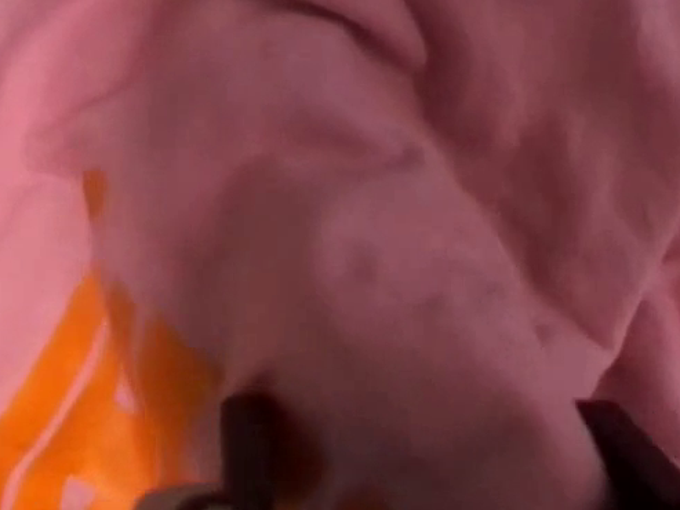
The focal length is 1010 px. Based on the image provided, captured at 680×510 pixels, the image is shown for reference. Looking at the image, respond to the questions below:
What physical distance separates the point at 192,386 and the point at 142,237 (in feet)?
0.099

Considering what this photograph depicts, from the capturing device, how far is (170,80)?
0.627 ft

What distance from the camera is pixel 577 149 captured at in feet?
0.679

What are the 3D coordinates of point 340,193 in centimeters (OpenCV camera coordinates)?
(0.0, -1.0, 16.9)

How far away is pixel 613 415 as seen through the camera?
0.524 ft

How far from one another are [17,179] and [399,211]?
0.085 metres

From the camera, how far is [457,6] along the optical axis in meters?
0.204

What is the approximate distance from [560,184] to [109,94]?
0.091 metres

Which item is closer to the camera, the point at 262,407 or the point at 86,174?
the point at 262,407

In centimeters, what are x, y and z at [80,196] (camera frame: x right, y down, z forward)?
(-5.3, -1.2, 20.3)

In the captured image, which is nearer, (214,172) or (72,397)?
(214,172)

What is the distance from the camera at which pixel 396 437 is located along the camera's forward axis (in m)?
0.150

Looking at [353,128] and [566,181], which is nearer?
[353,128]

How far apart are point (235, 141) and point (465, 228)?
0.044m

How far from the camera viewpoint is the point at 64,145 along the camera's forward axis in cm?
20.1

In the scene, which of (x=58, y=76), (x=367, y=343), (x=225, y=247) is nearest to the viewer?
(x=367, y=343)

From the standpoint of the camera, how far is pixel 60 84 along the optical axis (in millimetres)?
200

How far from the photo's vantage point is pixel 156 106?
0.191 metres

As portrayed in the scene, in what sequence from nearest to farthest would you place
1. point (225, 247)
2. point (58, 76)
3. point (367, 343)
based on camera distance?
point (367, 343) → point (225, 247) → point (58, 76)

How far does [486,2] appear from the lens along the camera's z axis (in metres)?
0.204

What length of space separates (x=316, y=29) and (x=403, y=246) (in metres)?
0.051

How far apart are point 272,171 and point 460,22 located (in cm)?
5.4

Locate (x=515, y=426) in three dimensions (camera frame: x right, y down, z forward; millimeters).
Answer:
(25, 25, 146)
